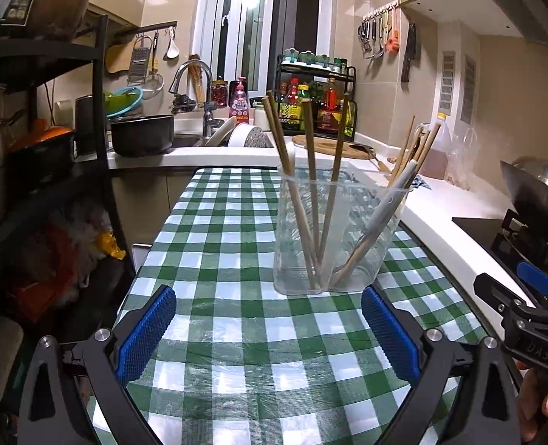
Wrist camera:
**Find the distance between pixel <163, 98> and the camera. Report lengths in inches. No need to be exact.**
41 in.

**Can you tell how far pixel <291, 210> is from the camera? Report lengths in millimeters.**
236 mm or so.

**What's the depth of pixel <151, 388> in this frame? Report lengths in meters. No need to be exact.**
Around 0.15 m.

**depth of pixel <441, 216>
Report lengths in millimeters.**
The depth is 414 mm.

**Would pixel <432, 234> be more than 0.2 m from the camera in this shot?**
yes

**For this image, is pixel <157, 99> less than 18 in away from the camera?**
no

